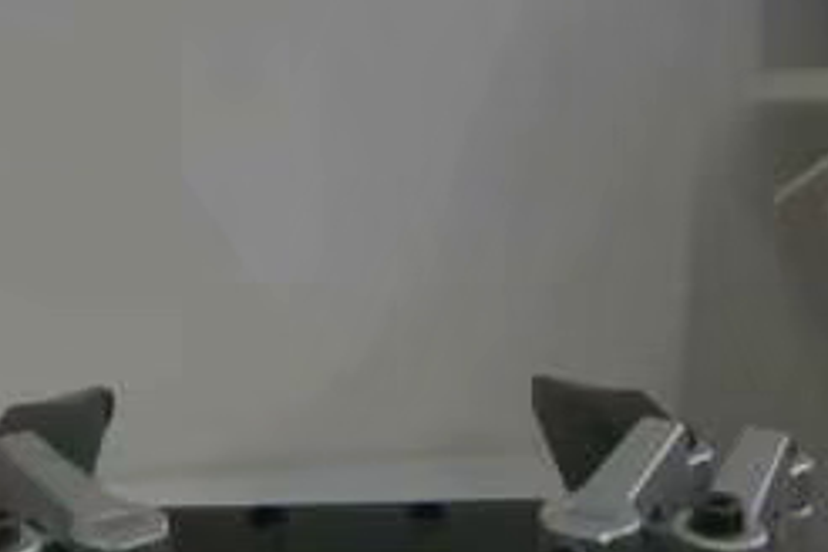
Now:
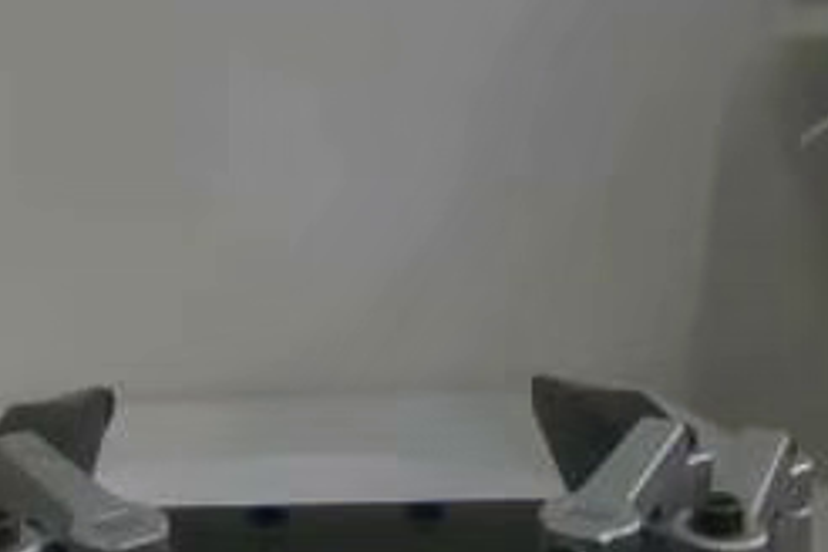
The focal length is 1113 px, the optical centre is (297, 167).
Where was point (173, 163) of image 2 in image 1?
[158, 243]
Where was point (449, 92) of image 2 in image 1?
[426, 165]
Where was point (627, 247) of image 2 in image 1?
[607, 310]
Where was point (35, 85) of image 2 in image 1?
[21, 173]
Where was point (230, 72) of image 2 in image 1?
[211, 153]
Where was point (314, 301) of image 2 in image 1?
[300, 374]
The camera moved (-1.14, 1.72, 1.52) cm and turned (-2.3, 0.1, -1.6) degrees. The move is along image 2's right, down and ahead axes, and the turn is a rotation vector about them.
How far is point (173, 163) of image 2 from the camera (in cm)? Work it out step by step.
In image 1: (158, 243)
Lens distortion: small
Corrected for the turn = (158, 243) rotated by (2.3, -0.1, 1.6) degrees = (155, 194)
Parallax in y = 194 − 163 = 31 px
Pixels from centre = 194 − 167 = 27 px
Depth = (focal length × move down − pixels from centre × move ahead) / parallax = (1113 × 1.72 − 27 × 1.52) / 31 = (1914.36 − 41.04) / 31 = 1873.32 / 31 = 60.4 cm
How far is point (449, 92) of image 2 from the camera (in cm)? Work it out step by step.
In image 1: (426, 165)
Lens distortion: small
Corrected for the turn = (426, 165) rotated by (2.3, -0.1, 1.6) degrees = (425, 124)
Parallax in y = 124 − 92 = 32 px
Pixels from centre = 124 − 167 = -43 px
Depth = (focal length × move down − pixels from centre × move ahead) / parallax = (1113 × 1.72 − (-43) × 1.52) / 32 = (1914.36 − (-65.36)) / 32 = 1979.72 / 32 = 61.9 cm
